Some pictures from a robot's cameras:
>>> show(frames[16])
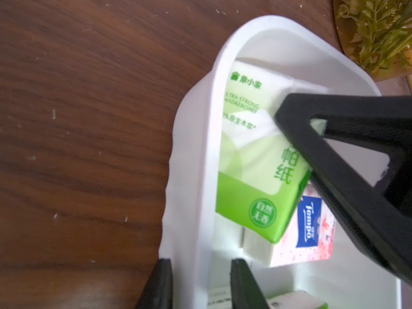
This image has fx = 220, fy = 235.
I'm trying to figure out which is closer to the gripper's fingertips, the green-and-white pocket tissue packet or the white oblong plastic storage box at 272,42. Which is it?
green-and-white pocket tissue packet

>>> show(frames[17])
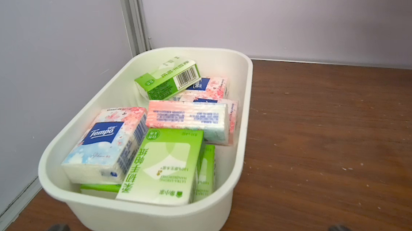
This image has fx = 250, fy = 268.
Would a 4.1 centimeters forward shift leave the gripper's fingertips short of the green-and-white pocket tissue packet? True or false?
True.

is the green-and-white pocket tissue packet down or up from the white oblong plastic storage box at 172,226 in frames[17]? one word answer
up

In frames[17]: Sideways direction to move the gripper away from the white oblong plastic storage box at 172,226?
right

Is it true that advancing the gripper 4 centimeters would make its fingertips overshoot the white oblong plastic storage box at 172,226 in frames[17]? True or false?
False.

